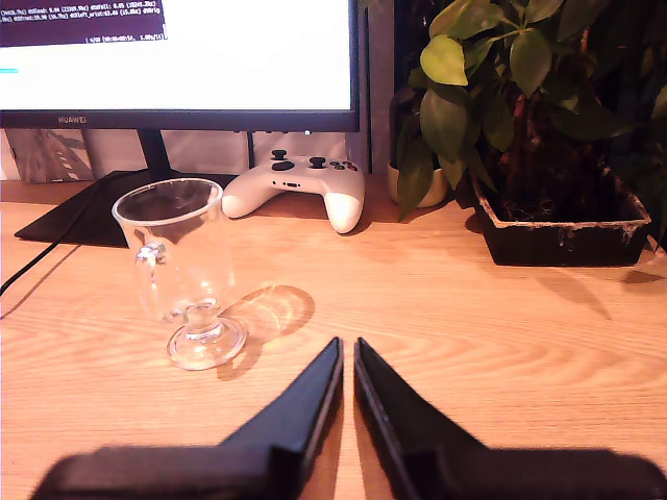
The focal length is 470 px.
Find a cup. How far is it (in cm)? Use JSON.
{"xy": [198, 271], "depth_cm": 28.0}
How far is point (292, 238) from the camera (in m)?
0.472
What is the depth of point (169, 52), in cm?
40.3
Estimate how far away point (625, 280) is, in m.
0.377
